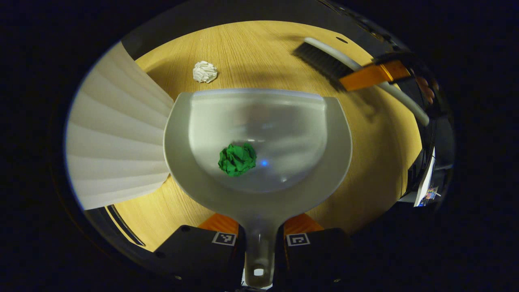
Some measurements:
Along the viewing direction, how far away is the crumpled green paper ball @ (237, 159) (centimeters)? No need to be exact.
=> 14 cm
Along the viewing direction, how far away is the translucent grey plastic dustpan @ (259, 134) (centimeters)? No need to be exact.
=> 16 cm
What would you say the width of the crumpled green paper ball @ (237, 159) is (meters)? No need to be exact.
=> 0.05 m
